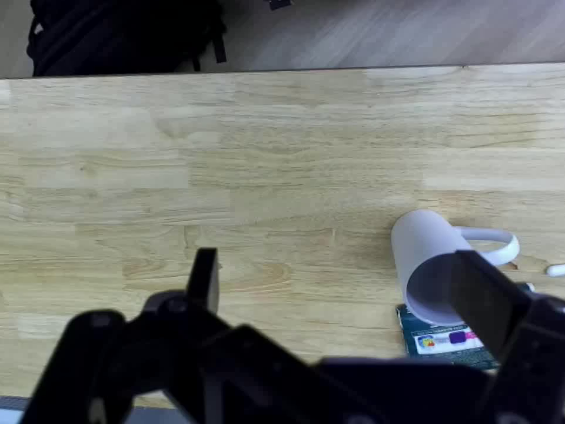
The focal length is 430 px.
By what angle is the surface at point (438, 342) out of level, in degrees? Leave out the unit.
3

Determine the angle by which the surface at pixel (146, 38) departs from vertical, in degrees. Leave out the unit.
20

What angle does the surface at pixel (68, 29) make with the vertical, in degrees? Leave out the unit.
68

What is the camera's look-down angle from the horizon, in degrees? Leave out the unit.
68

